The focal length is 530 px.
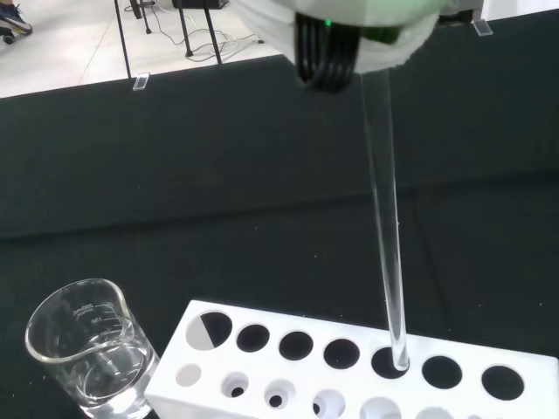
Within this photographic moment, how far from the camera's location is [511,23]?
76.1 cm

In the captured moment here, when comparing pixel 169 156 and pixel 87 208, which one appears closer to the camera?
pixel 87 208

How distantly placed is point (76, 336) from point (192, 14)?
2.670 m

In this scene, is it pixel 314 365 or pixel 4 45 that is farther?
pixel 4 45

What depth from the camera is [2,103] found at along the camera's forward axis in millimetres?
831

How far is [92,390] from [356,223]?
0.277 metres

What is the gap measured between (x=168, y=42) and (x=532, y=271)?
8.043 feet

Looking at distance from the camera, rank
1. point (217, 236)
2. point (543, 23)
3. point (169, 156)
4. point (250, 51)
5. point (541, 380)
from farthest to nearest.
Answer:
point (250, 51) > point (543, 23) > point (169, 156) > point (217, 236) > point (541, 380)

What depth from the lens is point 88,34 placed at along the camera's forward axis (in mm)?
2847

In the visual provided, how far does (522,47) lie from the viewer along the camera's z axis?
0.710 m

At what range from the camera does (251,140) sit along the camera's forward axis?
65.4cm

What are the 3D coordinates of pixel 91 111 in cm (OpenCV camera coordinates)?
(-27.3, -14.2, 76.9)

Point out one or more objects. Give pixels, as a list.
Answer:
- glass rod (384, 236)

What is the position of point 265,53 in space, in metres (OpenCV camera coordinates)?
(-0.071, -0.697, 2.375)

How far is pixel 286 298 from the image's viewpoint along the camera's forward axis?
1.538 feet

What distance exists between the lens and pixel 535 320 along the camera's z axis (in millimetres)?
417

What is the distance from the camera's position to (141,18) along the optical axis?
2.872 m

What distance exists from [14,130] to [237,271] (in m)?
0.458
